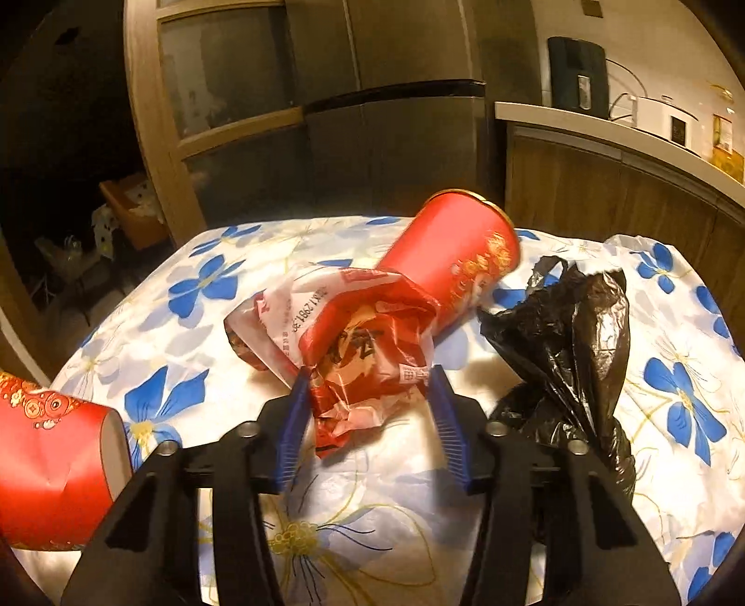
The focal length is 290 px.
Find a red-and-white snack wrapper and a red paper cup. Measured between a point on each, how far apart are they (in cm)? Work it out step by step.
Red-and-white snack wrapper: pixel (361, 327), depth ≈ 11.3 cm
Red paper cup: pixel (459, 244), depth ≈ 14.8 cm
Difference in the image plane ≈ 6.6 cm
Depth difference = 14.8 - 11.3 = 3.5 cm
Distance = √(difference in the image plane² + depth difference²) = √(6.6² + 3.5²) = 7.5 cm
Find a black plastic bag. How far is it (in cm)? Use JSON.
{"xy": [565, 339], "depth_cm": 9.1}
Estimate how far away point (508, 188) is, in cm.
67.8
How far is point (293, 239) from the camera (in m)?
0.314
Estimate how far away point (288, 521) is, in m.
0.094
